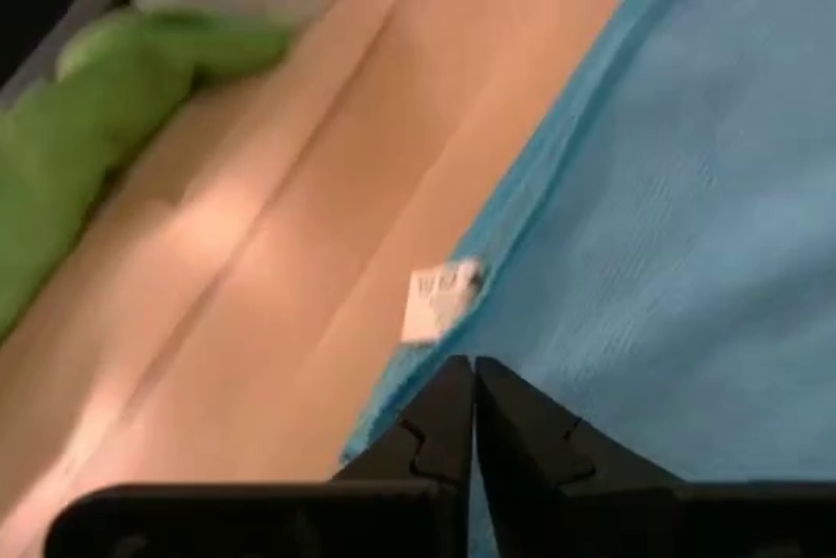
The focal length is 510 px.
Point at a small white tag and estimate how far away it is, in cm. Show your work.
Location: (446, 284)
Opposite edges: (436, 340), (447, 264)
Span in the image = √((447 - 436)² + (340 - 264)²) = 77 px
Actual span ≈ 2.2 cm
Depth = focal length × actual span / span in the image = 510 × 2.2 / 77 = 14.6 cm
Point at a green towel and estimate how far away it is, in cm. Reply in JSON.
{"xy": [8, 191], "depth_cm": 18.5}
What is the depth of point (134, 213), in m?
0.198
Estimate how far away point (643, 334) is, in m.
0.117
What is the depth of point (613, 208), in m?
0.133
